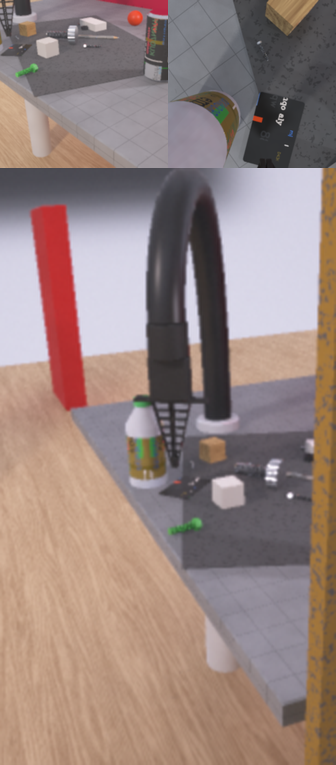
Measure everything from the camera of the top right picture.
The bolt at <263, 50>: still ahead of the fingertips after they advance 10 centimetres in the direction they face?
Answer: No.
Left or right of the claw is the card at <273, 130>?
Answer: Right.
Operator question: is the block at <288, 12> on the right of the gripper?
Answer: Yes.
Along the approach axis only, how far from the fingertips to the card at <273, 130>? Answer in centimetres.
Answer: Around 4.1 centimetres.
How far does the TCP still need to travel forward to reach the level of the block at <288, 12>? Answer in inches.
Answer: Around 0.5 inches.
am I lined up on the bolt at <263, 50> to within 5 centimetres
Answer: No.
